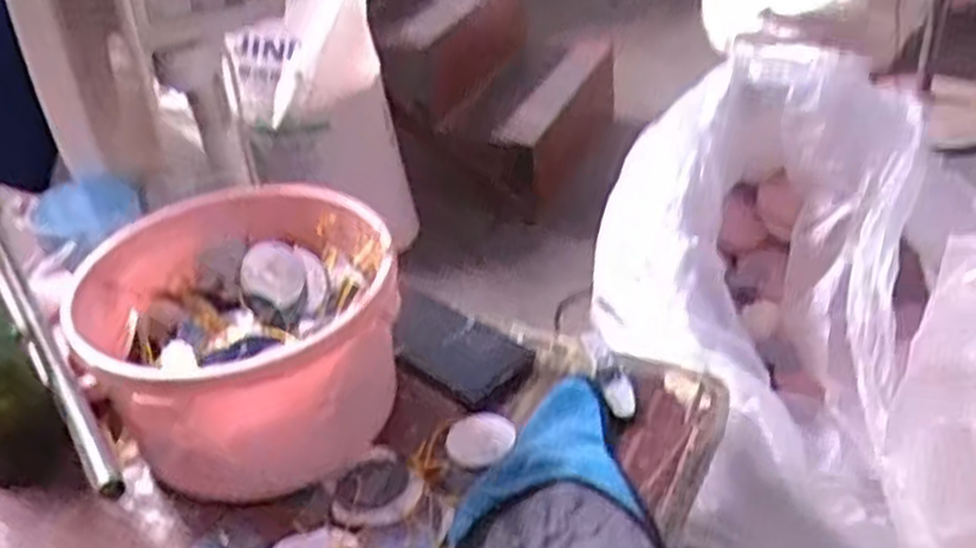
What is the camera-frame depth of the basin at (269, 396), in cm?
70.0
